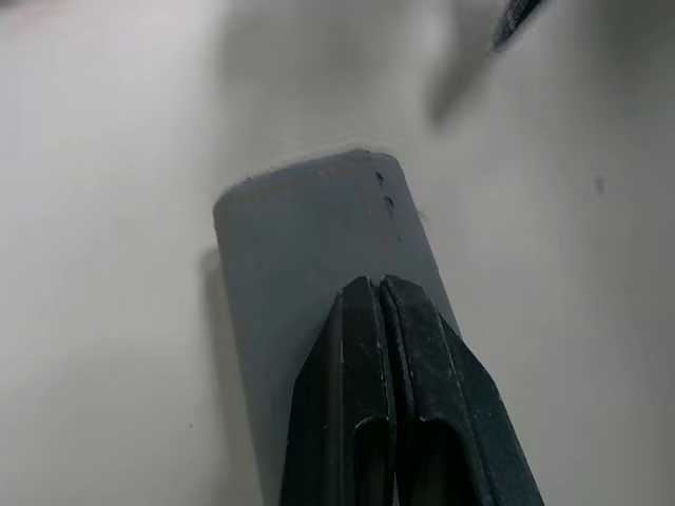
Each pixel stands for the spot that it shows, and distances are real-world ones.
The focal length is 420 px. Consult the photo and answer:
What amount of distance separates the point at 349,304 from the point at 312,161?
0.052m

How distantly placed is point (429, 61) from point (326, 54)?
43 millimetres

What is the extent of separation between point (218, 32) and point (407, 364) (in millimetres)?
180

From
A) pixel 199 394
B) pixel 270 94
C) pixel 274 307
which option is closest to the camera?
pixel 274 307

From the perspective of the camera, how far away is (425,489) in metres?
0.061

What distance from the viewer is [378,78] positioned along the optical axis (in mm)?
166

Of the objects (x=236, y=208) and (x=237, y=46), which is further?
(x=237, y=46)

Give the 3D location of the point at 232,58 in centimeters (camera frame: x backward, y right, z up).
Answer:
(-17.9, -4.5, 8.5)

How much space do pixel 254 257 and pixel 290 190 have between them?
2.1 cm

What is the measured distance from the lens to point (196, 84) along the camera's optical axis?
177mm

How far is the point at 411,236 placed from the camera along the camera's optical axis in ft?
0.360

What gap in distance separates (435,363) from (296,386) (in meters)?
0.022

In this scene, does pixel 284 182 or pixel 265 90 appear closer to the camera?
pixel 284 182

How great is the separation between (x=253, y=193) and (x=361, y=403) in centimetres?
7.0

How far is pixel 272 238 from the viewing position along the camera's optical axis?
106 millimetres

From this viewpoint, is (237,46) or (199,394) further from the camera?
(237,46)

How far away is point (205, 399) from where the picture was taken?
133 millimetres

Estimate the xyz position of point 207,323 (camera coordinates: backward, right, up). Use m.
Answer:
(-0.142, -0.044, -0.023)

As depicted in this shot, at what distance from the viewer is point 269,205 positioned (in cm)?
11.0

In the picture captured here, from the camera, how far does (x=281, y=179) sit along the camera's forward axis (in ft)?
0.370

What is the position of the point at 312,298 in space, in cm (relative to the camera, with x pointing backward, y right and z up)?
(-9.8, -0.6, -1.0)

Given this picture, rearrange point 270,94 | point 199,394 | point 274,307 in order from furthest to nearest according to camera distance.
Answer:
1. point 270,94
2. point 199,394
3. point 274,307

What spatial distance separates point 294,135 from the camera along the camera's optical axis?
0.162m
